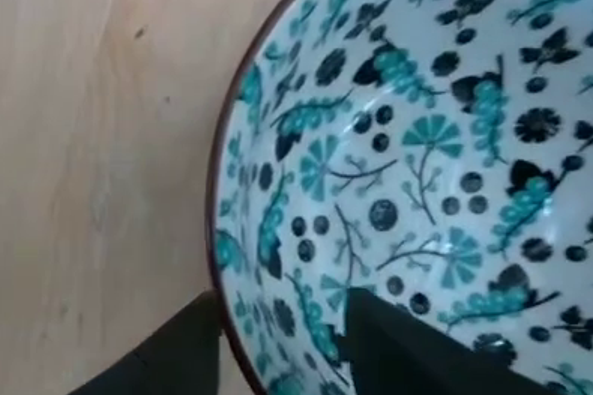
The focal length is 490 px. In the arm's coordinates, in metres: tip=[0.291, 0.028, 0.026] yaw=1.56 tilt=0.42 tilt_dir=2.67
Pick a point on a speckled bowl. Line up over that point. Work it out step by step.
Speckled bowl: pixel (461, 147)
Going straight down, the gripper lands at: (279, 308)
Gap right in the picture: about 0.052 m
Gap up in the picture: about 0.040 m
Picture right, in the arm's axes = (cos(yaw), sin(yaw)) = (cos(1.56), sin(1.56)) = (0.011, 1.000)
Picture up, in the arm's axes = (-sin(yaw), cos(yaw)) = (-1.000, 0.011)
Move = gap right * picture right + gap up * picture up = 0.052 * (0.011, 1.000) + 0.040 * (-1.000, 0.011) = (-0.039, 0.052) m
Target = tip + move = (0.291, 0.028) + (-0.039, 0.052) = (0.252, 0.080) m
Distance to move = sqrt((-0.039)^2 + 0.052^2) = 0.065 m
Lined up already (within 0.02 m)? 0.065 >= 0.02, so no
